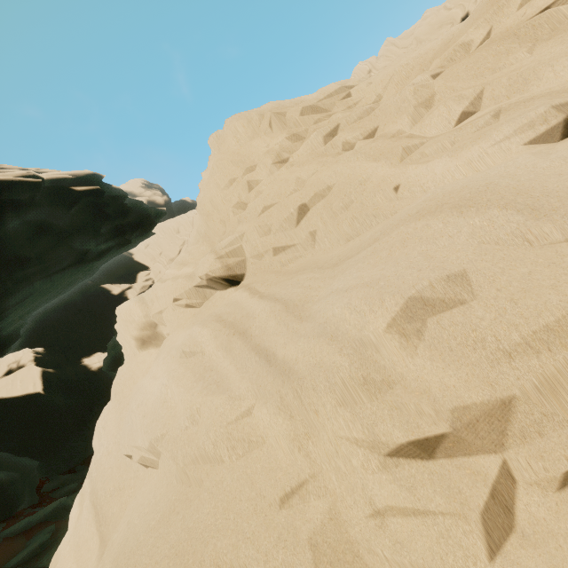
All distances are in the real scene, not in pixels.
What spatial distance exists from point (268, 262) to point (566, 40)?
365 centimetres

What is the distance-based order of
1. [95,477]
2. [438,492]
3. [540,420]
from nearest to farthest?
[540,420] → [438,492] → [95,477]

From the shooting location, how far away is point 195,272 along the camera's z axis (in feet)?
15.1

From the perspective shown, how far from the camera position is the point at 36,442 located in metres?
26.7

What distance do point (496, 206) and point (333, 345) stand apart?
1.38 metres

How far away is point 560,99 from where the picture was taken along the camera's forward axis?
7.39ft

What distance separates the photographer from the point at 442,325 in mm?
1672

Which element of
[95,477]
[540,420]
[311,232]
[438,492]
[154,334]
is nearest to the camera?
[540,420]

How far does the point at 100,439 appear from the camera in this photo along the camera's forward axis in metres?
4.93

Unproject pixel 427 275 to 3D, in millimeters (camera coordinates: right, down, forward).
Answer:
(876, -52, 1735)

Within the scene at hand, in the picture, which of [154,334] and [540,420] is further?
[154,334]

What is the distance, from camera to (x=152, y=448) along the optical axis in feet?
10.2

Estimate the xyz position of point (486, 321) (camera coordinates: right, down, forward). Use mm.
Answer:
(1109, 206, 1553)

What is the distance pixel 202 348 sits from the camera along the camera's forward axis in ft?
10.6

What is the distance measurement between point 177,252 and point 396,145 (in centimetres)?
6489

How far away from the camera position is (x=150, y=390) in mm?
3564

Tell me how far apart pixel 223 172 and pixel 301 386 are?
189 inches

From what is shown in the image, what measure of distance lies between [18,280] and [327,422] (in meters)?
16.3

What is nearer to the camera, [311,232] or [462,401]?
[462,401]

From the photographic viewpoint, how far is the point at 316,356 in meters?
2.04

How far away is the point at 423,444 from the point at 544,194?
168 cm

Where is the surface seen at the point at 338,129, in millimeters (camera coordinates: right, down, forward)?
(821, -2328, 4270)

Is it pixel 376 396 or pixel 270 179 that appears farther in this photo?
pixel 270 179
